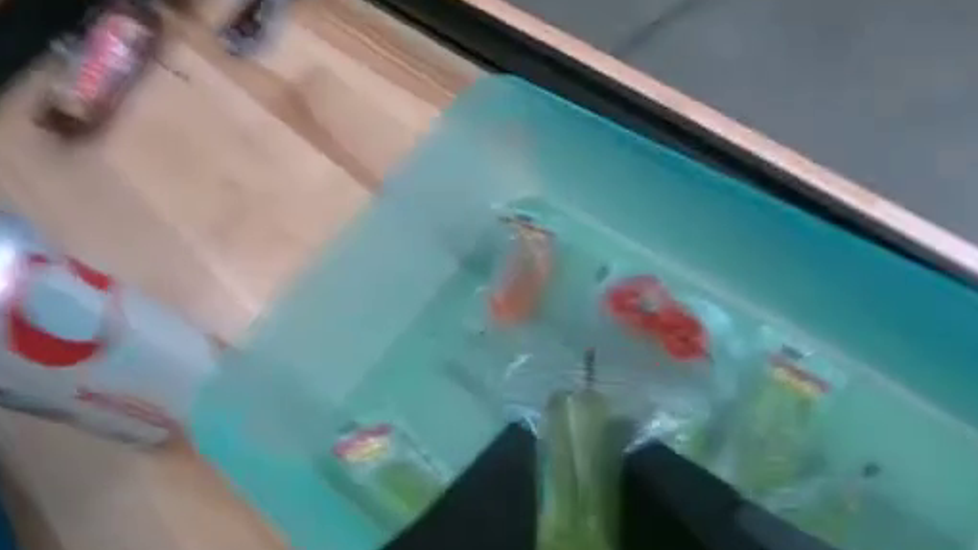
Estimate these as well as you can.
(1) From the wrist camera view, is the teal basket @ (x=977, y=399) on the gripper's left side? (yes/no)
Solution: no
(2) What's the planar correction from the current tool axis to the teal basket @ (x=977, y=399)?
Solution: right: 14.8 centimeters and down: 3.9 centimeters
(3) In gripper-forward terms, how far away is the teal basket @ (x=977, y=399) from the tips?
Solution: approx. 9.7 centimeters
